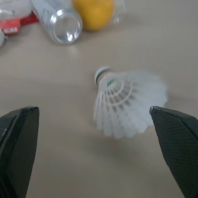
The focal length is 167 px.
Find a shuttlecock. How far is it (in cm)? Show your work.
Position in the image: (129, 103)
Opposite edges: (95, 102), (165, 103)
Apparent size = sqrt((165 - 95)^2 + (103 - 102)^2) = 70 px
Physical size: about 6.9 cm
Distance = focal length * physical size / apparent size = 167 * 6.9 / 70 = 16.5 cm
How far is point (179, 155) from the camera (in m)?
0.07
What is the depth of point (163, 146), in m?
0.09
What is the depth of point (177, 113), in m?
0.08
